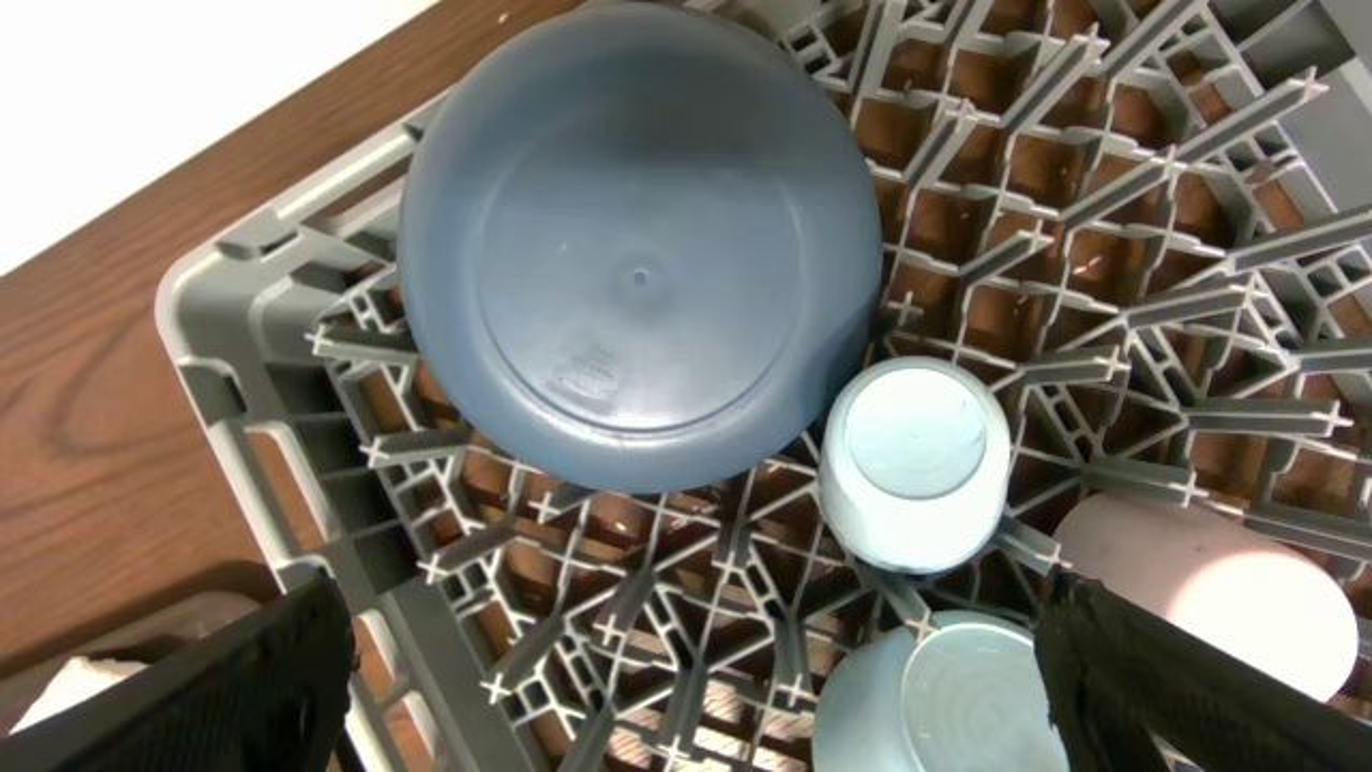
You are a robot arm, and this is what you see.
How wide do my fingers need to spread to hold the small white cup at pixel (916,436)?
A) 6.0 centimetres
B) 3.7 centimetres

A

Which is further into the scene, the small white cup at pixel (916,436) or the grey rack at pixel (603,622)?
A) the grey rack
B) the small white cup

A

